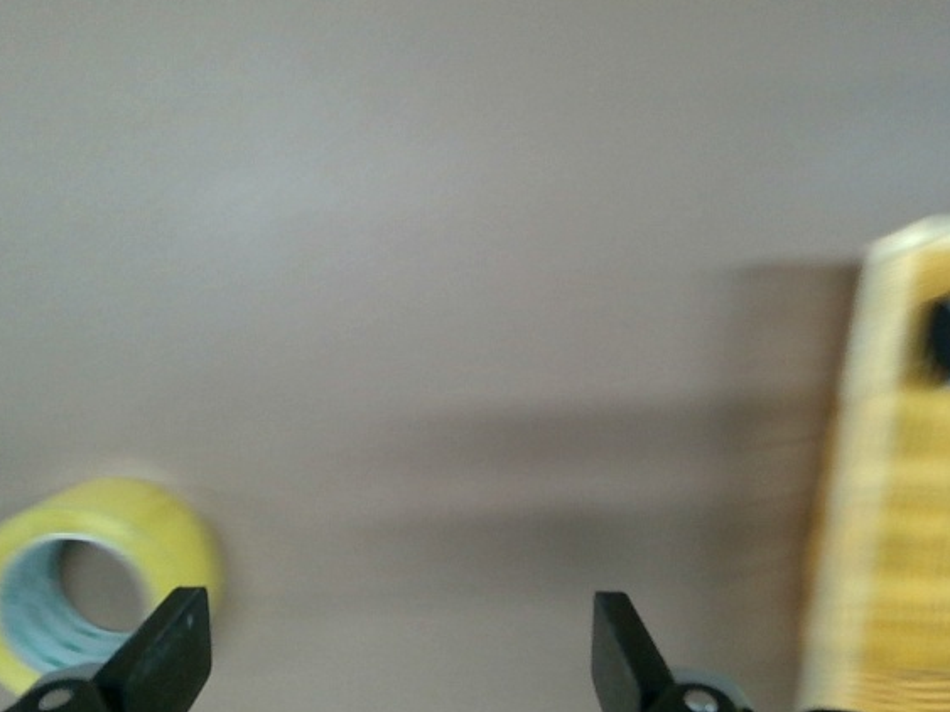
Question: To center the tape at (26,631) on the gripper's axis, what sideways and vertical motion is required (m)?
Answer: 0.207 m left, 0.095 m down

Question: Forward distance along the approach axis, fingertips to the tape at (26,631) (m)?
Answer: 0.162 m

